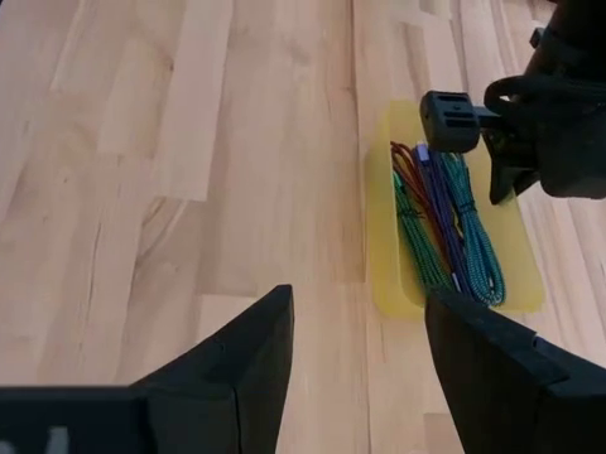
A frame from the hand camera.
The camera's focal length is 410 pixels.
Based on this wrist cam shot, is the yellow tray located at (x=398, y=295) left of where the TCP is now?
no
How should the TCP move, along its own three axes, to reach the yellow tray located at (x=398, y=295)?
right by 5.2 cm, then down by 12.4 cm, then forward by 21.9 cm
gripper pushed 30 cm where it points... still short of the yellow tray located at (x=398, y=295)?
no
